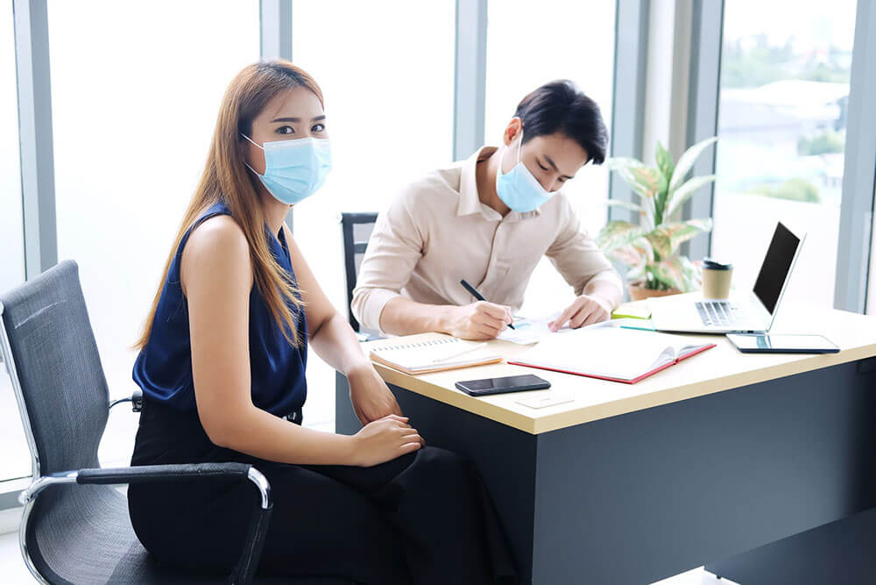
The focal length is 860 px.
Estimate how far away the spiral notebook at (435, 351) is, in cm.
170.4
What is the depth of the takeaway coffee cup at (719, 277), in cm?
215.4
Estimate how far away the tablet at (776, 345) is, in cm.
176.5
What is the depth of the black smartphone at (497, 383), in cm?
148.0
